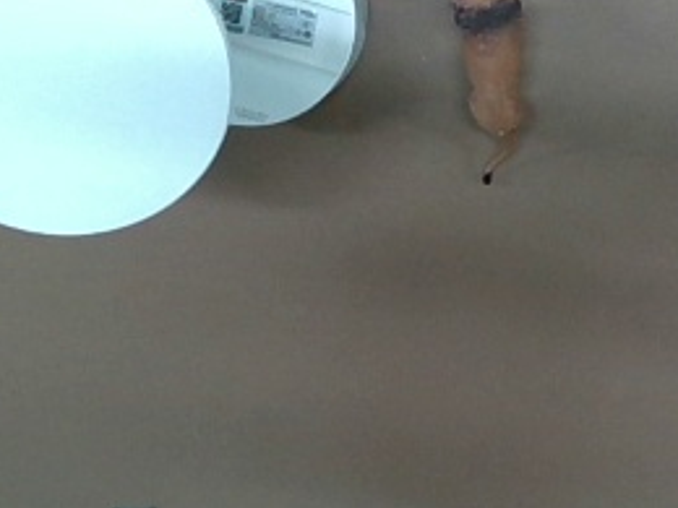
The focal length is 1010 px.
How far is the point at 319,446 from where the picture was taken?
64.6cm

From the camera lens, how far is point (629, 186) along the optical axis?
553 millimetres

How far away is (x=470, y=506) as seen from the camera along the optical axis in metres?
0.641

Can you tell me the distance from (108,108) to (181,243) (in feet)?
0.842

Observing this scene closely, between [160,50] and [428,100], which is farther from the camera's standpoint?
[428,100]

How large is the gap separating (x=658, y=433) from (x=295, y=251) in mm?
243

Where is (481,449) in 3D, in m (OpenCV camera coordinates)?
(0.088, 0.119, 0.626)

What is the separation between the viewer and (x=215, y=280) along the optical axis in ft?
2.036

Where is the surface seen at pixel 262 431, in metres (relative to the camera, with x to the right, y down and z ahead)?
(-0.044, 0.107, 0.649)

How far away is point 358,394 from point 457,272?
0.328 feet

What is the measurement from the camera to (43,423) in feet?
2.216

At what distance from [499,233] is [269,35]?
0.554 feet

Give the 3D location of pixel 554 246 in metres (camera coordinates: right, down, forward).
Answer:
(0.124, -0.004, 0.574)

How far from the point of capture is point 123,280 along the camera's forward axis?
0.632 meters

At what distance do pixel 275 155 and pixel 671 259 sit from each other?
235 millimetres

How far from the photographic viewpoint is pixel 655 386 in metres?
0.590

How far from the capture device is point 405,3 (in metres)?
0.544

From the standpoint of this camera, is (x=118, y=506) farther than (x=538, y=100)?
Yes

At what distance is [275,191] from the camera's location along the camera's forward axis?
59.5cm

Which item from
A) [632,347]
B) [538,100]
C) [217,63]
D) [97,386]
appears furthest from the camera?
[97,386]

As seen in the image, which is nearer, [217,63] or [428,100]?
[217,63]

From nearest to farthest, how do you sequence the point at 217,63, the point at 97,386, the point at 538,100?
the point at 217,63 → the point at 538,100 → the point at 97,386
